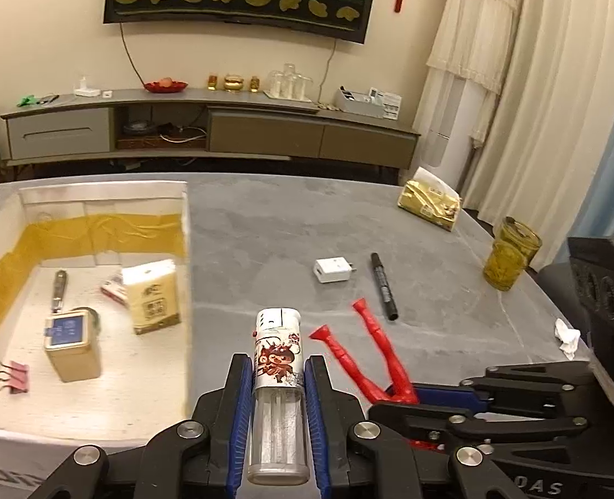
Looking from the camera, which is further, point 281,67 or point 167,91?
point 281,67

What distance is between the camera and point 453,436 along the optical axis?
123 mm

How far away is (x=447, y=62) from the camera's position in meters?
1.630

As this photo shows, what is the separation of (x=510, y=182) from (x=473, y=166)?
11.04 inches

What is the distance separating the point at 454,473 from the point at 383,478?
1.8 centimetres

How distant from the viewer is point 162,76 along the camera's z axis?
1609mm

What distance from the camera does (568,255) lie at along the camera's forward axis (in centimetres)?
143.6

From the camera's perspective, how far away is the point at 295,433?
3.88 inches

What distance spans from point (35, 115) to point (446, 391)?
1899 mm

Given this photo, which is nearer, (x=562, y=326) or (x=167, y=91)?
(x=562, y=326)

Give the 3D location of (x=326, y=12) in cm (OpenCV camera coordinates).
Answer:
(13.5, -131.3, 155.4)

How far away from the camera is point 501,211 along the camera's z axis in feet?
6.171

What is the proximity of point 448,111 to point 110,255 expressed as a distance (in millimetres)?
1949

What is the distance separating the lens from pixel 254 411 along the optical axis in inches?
4.22

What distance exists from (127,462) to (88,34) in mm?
2084

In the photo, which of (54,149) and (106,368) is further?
(54,149)

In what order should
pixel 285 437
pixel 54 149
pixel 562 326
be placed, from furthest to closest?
1. pixel 54 149
2. pixel 562 326
3. pixel 285 437

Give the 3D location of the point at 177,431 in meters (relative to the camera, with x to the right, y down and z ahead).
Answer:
(-0.032, 0.045, 0.072)

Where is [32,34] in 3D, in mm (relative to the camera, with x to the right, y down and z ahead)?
(-1474, -1265, 1140)

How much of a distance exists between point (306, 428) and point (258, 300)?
1.040 feet

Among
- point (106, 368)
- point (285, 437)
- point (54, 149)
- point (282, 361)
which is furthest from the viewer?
point (54, 149)

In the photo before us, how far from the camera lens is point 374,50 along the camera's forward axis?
1850mm

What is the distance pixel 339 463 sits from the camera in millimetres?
69
